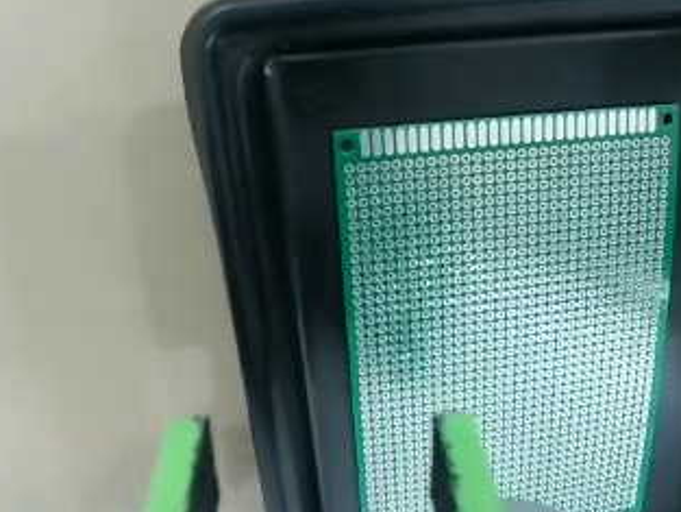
the spot at pixel (377, 70) camera distance (inches): 6.2
the spot at pixel (651, 151) camera distance (inches): 6.7
the spot at pixel (521, 336) camera distance (inches): 7.2
the spot at pixel (353, 151) camera distance (inches): 6.4
the spot at pixel (634, 227) camera distance (inches): 6.9
the spot at pixel (107, 382) camera distance (inches): 7.0
